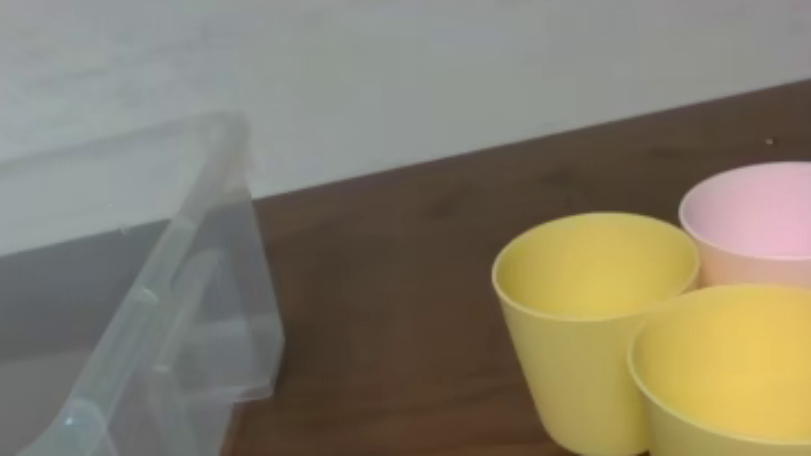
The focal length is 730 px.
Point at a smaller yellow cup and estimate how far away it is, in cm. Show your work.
Position in the image: (596, 263)
Edges: (548, 430), (611, 215)
Apparent size = √((611 - 548)² + (430 - 215)²) = 224 px
True size ≈ 9.5 cm
Depth = focal length × true size / apparent size = 730 × 9.5 / 224 = 31.0 cm
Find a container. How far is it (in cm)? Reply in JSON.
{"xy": [7, 317], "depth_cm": 45.9}
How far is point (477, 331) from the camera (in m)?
0.400
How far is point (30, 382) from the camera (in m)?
0.452
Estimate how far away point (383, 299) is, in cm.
45.2
